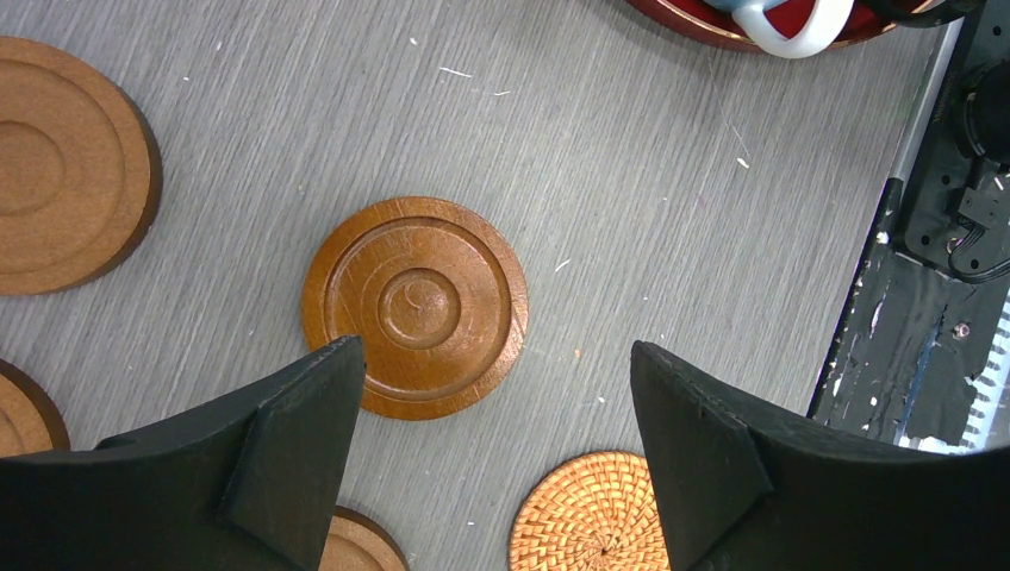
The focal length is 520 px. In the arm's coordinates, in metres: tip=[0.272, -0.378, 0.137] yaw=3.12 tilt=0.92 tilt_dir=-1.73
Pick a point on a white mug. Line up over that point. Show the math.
White mug: pixel (770, 41)
Spot straight below the gripper: (459, 332)
Gap right in the picture ≈ 0.143 m
Gap up in the picture ≈ 0.140 m
Picture right, in the arm's axes = (cos(yaw), sin(yaw)) = (cos(3.12), sin(3.12)) = (-1.000, 0.022)
Picture up, in the arm's axes = (-sin(yaw), cos(yaw)) = (-0.022, -1.000)
Move = gap right * picture right + gap up * picture up = 0.143 * (-1.000, 0.022) + 0.140 * (-0.022, -1.000) = (-0.146, -0.137) m
Goal = tip + move = (0.272, -0.378) + (-0.146, -0.137) = (0.126, -0.515) m
Length of the move = sqrt((-0.146)^2 + (-0.137)^2) = 0.200 m
Lined up before moving (within 0.02 m)? 0.200 >= 0.02, so no
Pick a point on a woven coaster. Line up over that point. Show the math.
Woven coaster: pixel (587, 528)
Spot straight below the gripper: (459, 332)
Gap right in the picture ≈ 0.071 m
Gap up in the picture ≈ -0.106 m
Picture right, in the arm's axes = (cos(yaw), sin(yaw)) = (cos(3.12), sin(3.12)) = (-1.000, 0.022)
Picture up, in the arm's axes = (-sin(yaw), cos(yaw)) = (-0.022, -1.000)
Move = gap right * picture right + gap up * picture up = 0.071 * (-1.000, 0.022) + (-0.106) * (-0.022, -1.000) = (-0.069, 0.108) m
Goal = tip + move = (0.272, -0.378) + (-0.069, 0.108) = (0.203, -0.270) m
Length of the move = sqrt((-0.069)^2 + 0.108^2) = 0.128 m
Lined up before moving (within 0.02 m)? 0.128 >= 0.02, so no
